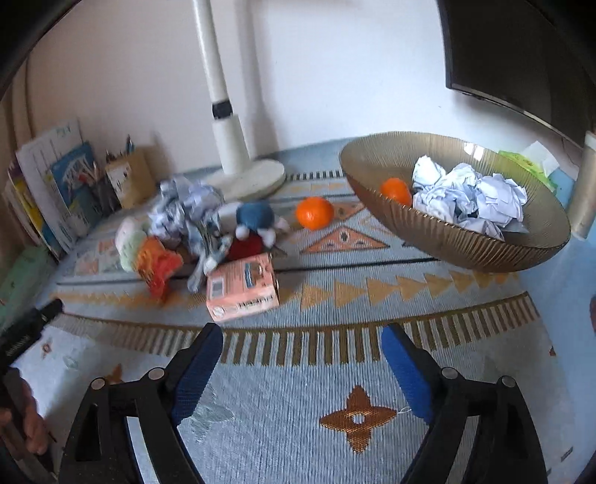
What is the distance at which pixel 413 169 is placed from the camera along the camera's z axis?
276mm

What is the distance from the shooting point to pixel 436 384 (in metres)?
0.06

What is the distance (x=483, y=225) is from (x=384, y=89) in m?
0.32

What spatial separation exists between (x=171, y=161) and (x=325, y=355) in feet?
1.63

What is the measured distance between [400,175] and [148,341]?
1.154 ft

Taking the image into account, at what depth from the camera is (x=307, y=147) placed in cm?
39.8

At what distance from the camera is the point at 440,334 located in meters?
0.14

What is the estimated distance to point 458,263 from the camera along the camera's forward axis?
145mm

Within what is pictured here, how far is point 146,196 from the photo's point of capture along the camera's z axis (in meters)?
0.40

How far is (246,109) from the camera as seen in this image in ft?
1.14

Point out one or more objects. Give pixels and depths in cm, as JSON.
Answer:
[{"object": "mat", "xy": [298, 428], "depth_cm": 11.0}, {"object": "pink box", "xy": [242, 290], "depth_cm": 16.7}, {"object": "bowl", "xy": [466, 246], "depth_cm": 11.7}, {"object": "blue-and-red plush", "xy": [253, 223], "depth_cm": 21.6}, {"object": "red snack bag", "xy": [160, 266], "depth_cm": 18.4}]

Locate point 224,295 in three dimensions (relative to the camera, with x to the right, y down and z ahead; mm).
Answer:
(-58, 25, 166)

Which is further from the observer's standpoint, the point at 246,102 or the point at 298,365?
the point at 246,102

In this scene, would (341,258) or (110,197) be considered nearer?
(341,258)

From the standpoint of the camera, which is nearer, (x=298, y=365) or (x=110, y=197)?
(x=298, y=365)

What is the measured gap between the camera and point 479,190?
169 millimetres

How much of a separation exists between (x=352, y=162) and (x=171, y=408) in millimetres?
259

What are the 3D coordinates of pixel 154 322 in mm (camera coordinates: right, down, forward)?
(-137, 56, 177)
